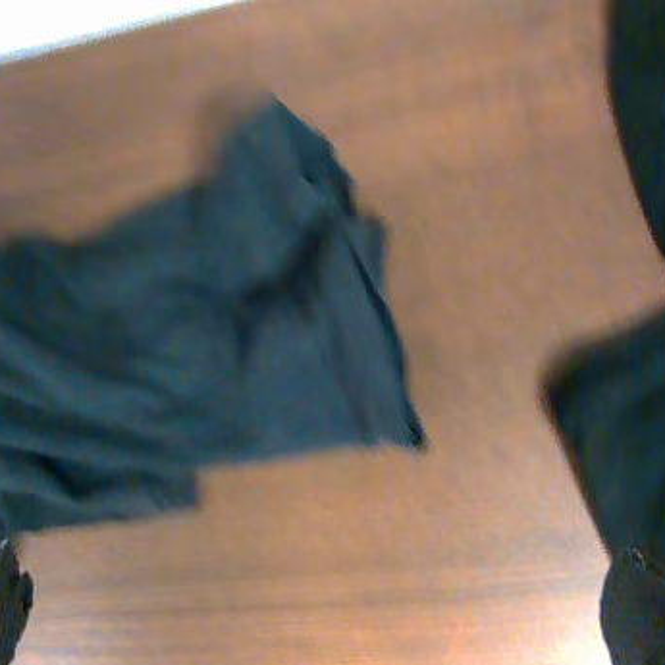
**Question:** After a forward step of 0.6 meters, would the gripper's fingertips sit beyond the dark cloth at (37, 376)? Write 1 for yes and 0 for no.
**Answer:** 1

**Question:** Which horizontal side of the dark cloth at (37, 376) does the robot's hand occupy in the photo?
**Answer:** right

